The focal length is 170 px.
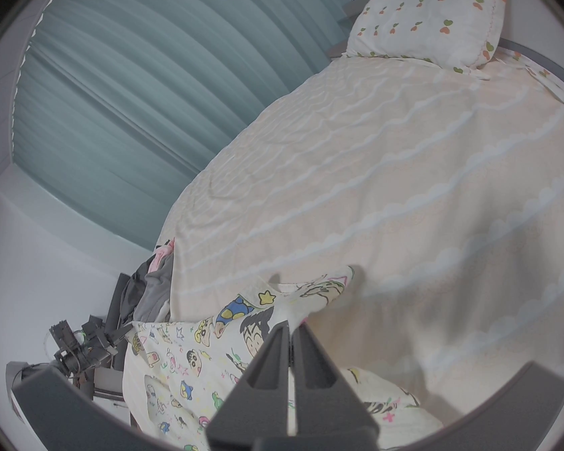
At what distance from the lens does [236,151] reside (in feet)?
2.490

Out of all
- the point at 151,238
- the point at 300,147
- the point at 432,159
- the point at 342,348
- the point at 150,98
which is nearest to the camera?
the point at 342,348

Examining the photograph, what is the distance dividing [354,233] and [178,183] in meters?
1.691

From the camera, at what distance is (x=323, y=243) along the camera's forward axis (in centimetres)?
21.5

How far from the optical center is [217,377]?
18.4 cm

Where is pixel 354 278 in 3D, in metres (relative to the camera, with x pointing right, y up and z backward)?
(0.075, -0.054, -0.166)

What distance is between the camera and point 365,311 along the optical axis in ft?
0.465

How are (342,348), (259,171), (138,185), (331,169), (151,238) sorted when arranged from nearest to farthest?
(342,348) < (331,169) < (259,171) < (138,185) < (151,238)

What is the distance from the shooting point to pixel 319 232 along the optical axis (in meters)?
0.228

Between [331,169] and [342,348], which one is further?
[331,169]

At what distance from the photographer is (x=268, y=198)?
0.351 m

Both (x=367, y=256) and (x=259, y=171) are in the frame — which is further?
(x=259, y=171)

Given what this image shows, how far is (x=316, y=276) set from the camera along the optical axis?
19.8 centimetres

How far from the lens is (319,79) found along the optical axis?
0.608 metres

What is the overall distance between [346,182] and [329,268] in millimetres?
128

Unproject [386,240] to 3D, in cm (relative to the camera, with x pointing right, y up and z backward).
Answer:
(10.8, -1.5, -16.3)

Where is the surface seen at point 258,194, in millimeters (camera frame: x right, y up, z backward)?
(-55, 69, -390)

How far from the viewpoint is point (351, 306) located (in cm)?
15.3

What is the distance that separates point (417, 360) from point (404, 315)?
1.58 inches

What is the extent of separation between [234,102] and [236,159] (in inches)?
28.42

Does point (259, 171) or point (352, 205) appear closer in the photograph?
point (352, 205)

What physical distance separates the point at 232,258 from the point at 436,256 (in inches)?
12.38

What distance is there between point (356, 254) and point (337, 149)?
0.203m
